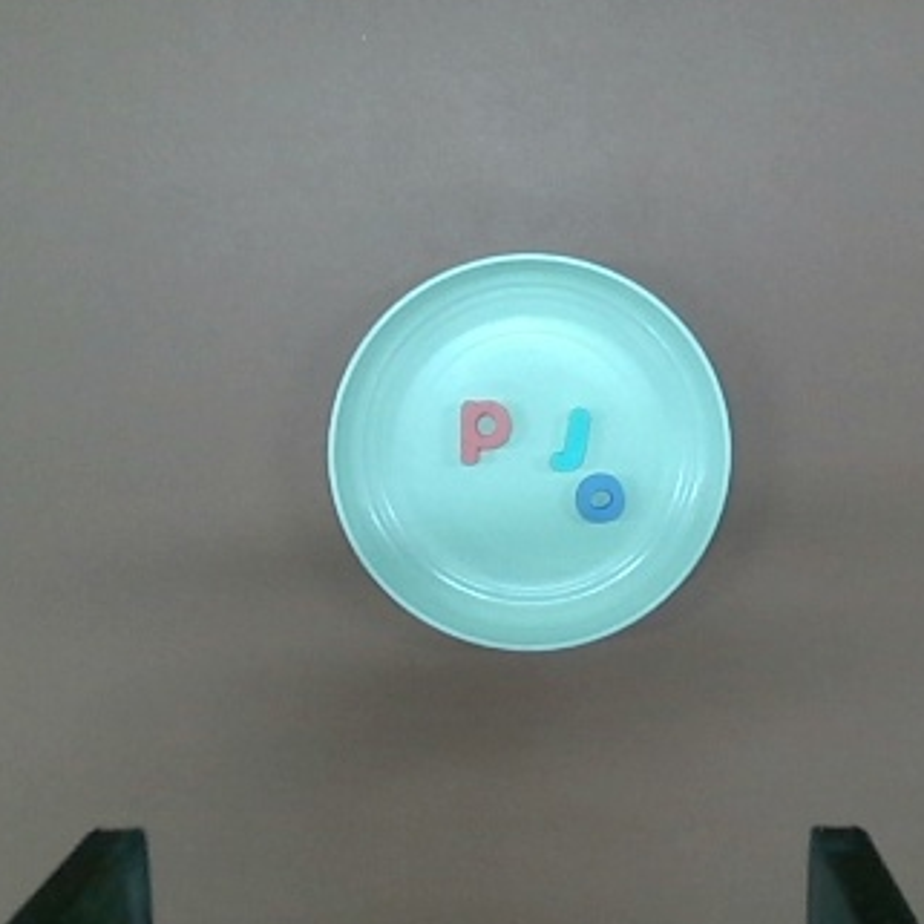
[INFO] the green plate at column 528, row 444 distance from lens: 0.57 m
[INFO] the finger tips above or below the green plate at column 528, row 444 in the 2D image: below
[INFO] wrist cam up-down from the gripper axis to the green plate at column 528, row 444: up 0.02 m
